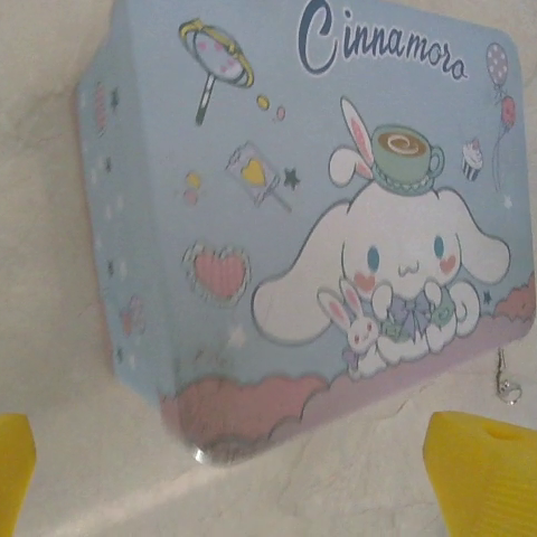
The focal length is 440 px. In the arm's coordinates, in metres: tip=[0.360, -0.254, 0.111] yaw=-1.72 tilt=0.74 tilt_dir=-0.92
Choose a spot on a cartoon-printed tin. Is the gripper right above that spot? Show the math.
Cartoon-printed tin: pixel (307, 167)
Where the gripper would land: (191, 417)
Gap right in the image ≈ 0.036 m
Gap up in the image ≈ 0.066 m
Image right, in the arm's axes = (cos(yaw), sin(yaw)) = (cos(-1.72), sin(-1.72)) = (-0.149, -0.989)
Image up, in the arm's axes = (-sin(yaw), cos(yaw)) = (0.989, -0.149)
Move = gap right × image right + gap up × image up = 0.036 × (-0.149, -0.989) + 0.066 × (0.989, -0.149) = (0.060, -0.045) m
Goal = tip + move = (0.360, -0.254) + (0.060, -0.045) = (0.420, -0.299) m
Distance to move = √(0.060² + (-0.045)²) = 0.075 m
Lined up (within 0.02 m)? 0.075 ≥ 0.02, so no
